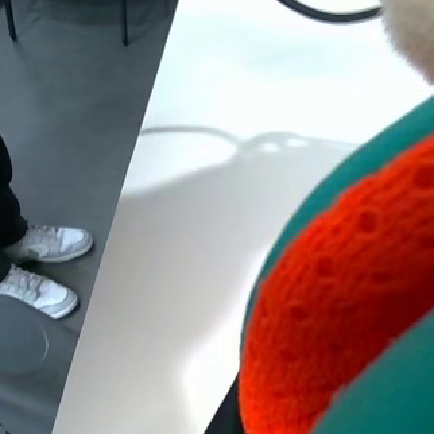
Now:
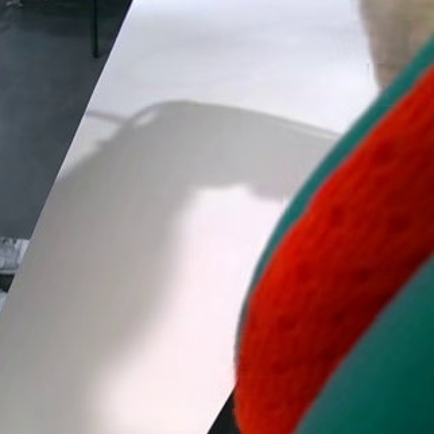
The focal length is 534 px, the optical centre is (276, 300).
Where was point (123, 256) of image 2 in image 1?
[196, 245]
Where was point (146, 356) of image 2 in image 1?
[226, 339]
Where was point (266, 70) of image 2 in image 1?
[316, 58]
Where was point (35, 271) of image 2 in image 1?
[115, 261]
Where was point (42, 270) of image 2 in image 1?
[121, 260]
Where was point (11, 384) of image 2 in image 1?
[105, 367]
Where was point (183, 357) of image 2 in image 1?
hidden
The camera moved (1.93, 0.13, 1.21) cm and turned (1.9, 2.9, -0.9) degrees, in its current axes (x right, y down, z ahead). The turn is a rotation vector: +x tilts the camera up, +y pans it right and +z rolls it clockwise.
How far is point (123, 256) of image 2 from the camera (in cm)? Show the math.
Match in image 1: (196, 245)
Lens distortion: small
Corrected for the turn = (196, 245) rotated by (-1.9, -2.9, 0.9) degrees = (169, 261)
Shift in x = 169 - 123 = 46 px
Pixels from centre = 169 - 276 = -107 px
Depth = (focal length * move right - pixels from centre * move ahead) / shift = (534 * 1.93 - (-107) * 1.21) / 46 = (1030.62 - (-129.47)) / 46 = 1160.09 / 46 = 25.2 cm
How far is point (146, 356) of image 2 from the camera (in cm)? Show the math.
Match in image 1: (226, 339)
Lens distortion: small
Corrected for the turn = (226, 339) rotated by (-1.9, -2.9, 0.9) degrees = (198, 356)
Shift in x = 198 - 146 = 52 px
Pixels from centre = 198 - 276 = -78 px
Depth = (focal length * move right - pixels from centre * move ahead) / shift = (534 * 1.93 - (-78) * 1.21) / 52 = (1030.62 - (-94.38)) / 52 = 1125 / 52 = 21.6 cm
